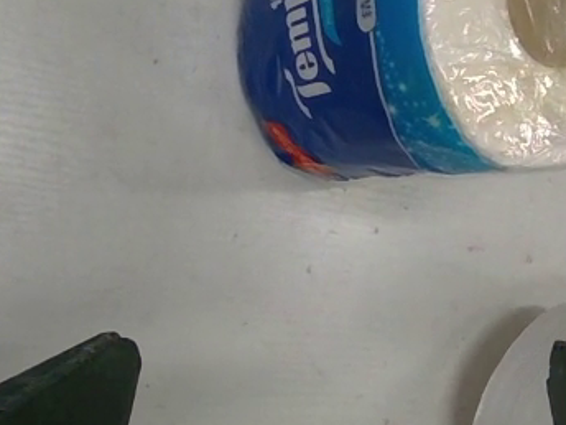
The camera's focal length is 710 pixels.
Could you estimate how far the surface at [2, 84] is from the camera (cm)? Answer in JSON.
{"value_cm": 24.6}
Tell me how far into the scene the surface at [438, 384] sits, measured from the camera. (in cm) Answer in JSON.
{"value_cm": 34.0}
Which object has the greater depth, the surface at [431, 165] or the surface at [132, 272]? Answer in JSON.
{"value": "surface at [132, 272]"}
How much distance separates the camera from the surface at [171, 356] (cm)? Answer in JSON.
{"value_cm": 27.3}
What distance is the surface at [262, 323] from the camera at (cm)? Answer in JSON.
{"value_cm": 29.2}
